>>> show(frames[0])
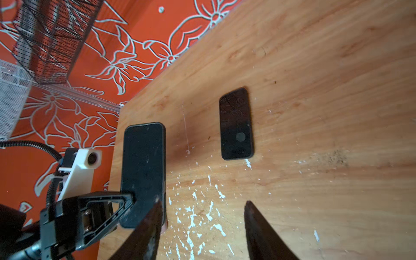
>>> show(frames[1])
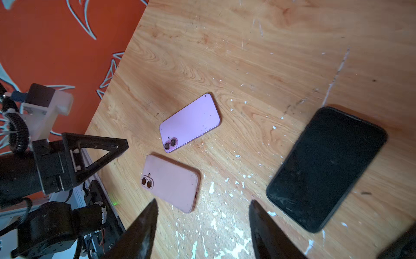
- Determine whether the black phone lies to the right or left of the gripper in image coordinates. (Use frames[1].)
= right
